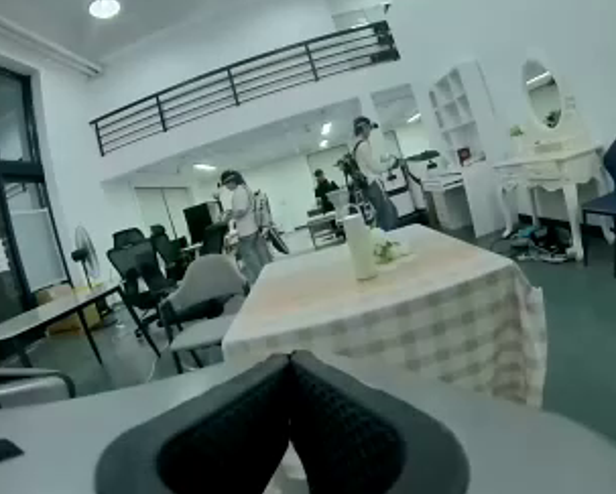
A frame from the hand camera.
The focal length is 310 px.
**Question:** Estimate the camera's range to the point at [456, 86]. I need it in metres. A rough figure will do.
**Answer:** That's 3.1 m.

**Question:** From this vantage point, how far off is the point at [214, 51] (metres)? A rough figure will do.
**Answer:** The point at [214, 51] sits about 5.0 m away.

**Question:** Tell me the distance from the camera to the bottle seen at [364, 247]. I need it in metres. A rough figure will do.
**Answer:** Depth: 0.9 m.

**Question:** Estimate the camera's range to the point at [425, 9]. I need it in metres. A rough figure will do.
**Answer:** Looks like 3.2 m.

**Question:** How far from the camera would you say the point at [332, 45] is (metres)? A rough figure will do.
**Answer:** About 4.9 m.

**Question:** What's the depth to the point at [167, 66] (metres)? A rough figure will do.
**Answer:** I'd say 5.0 m.

**Question:** What's the distance to the point at [417, 135] from the camera position (metres)? A rough figure will do.
**Answer:** Around 5.9 m.

**Question:** the point at [263, 112] further than 9 m from cam
Answer yes or no.
**Answer:** no

